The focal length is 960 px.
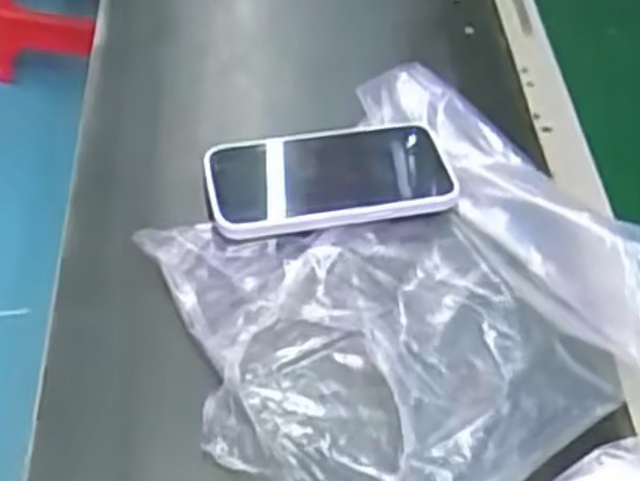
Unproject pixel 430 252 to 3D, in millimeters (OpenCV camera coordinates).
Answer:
(65, 7, 563)

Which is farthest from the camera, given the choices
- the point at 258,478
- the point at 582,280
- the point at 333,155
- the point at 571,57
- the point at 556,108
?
the point at 571,57

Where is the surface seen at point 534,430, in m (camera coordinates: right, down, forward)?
(0.106, 0.094, 0.478)

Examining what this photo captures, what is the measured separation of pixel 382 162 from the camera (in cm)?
58.6

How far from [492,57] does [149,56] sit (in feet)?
0.796

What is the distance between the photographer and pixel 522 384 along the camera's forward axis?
1.585ft

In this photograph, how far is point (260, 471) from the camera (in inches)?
18.40

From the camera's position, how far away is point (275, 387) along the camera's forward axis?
0.501m

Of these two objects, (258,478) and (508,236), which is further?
(508,236)

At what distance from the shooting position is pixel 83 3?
180.9cm

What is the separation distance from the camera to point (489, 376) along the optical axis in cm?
48.2

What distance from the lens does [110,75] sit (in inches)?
26.13

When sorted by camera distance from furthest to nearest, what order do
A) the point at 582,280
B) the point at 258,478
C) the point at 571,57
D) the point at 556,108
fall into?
the point at 571,57 → the point at 556,108 → the point at 582,280 → the point at 258,478

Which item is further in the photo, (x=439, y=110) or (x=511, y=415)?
(x=439, y=110)

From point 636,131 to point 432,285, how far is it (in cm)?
36.4

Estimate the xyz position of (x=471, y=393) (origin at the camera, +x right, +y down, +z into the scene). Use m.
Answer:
(0.075, 0.076, 0.479)

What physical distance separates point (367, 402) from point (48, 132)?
4.030 ft

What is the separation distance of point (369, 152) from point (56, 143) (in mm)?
1108

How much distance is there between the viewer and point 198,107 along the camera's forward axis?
634 millimetres

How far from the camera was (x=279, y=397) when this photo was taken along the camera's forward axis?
0.498 metres

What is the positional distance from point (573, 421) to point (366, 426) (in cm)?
10.4

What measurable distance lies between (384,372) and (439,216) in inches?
4.95

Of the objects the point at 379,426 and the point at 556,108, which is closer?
the point at 379,426
